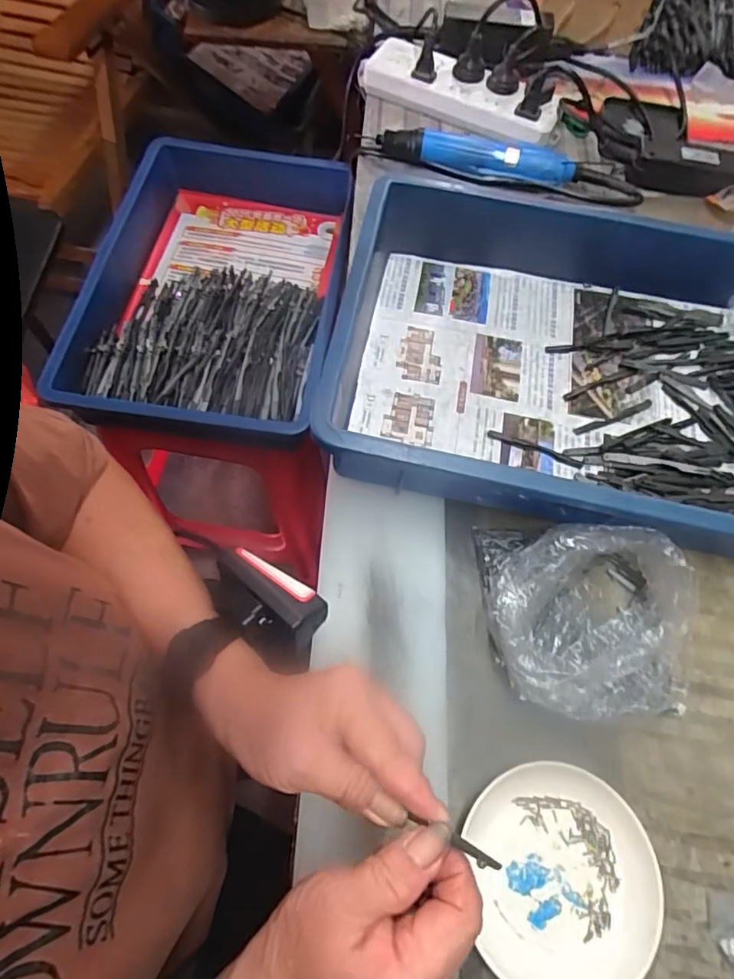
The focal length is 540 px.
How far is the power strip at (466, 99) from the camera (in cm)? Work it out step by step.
Opposite edges: (360, 87), (558, 96)
True span ≈ 22.6 cm
Span in pixels = √((558 - 360)² + (96 - 87)²) = 198 px
Distance from the camera = focal length · true span / span in pixels = 540 · 22.6 / 198 = 61.6 cm
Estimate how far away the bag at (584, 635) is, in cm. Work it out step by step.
Opposite edges: (484, 608), (695, 608)
True span ≈ 14.6 cm
Span in pixels = 695 - 484 = 211 px
Distance from the camera = focal length · true span / span in pixels = 540 · 14.6 / 211 = 37.4 cm
